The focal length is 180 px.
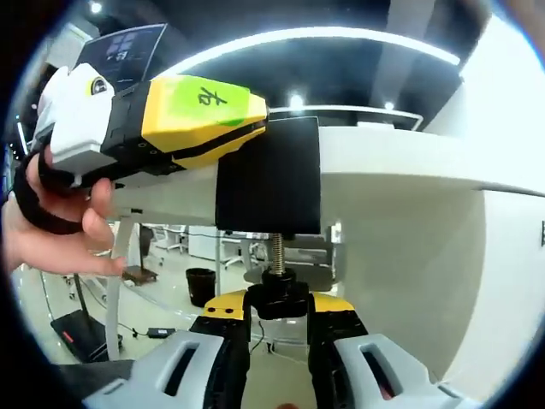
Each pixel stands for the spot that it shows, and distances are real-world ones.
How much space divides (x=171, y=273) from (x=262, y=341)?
62.07 inches

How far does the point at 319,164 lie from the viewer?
72mm

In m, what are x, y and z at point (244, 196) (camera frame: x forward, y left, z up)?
(0.079, 0.012, 0.004)

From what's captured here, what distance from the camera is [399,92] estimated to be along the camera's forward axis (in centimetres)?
207.8

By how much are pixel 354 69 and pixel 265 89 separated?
4.907 feet

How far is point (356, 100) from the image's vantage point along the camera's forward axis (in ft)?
8.505

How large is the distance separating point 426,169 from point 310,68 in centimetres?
289.8

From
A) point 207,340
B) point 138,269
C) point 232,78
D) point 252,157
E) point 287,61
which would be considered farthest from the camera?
point 232,78

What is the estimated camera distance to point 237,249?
8.727 feet

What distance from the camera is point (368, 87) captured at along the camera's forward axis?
223.0 cm

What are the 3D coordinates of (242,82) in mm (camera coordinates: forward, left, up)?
(2439, 516, 1994)

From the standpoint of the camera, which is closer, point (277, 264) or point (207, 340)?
point (207, 340)

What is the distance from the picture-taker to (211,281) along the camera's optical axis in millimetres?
1265

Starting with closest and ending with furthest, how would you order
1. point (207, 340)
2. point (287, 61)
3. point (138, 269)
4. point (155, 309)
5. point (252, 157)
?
point (207, 340), point (252, 157), point (155, 309), point (138, 269), point (287, 61)

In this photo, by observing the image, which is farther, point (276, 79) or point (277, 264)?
point (276, 79)

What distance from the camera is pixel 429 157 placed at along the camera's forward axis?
0.062 metres

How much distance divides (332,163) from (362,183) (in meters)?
0.022

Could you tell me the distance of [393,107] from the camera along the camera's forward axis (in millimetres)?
2458

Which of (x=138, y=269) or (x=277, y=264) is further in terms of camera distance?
(x=138, y=269)

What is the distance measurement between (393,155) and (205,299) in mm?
1530

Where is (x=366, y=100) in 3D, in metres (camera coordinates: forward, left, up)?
(2.528, -1.665, 1.887)

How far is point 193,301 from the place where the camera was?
123.3cm

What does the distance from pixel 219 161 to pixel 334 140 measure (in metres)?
0.055
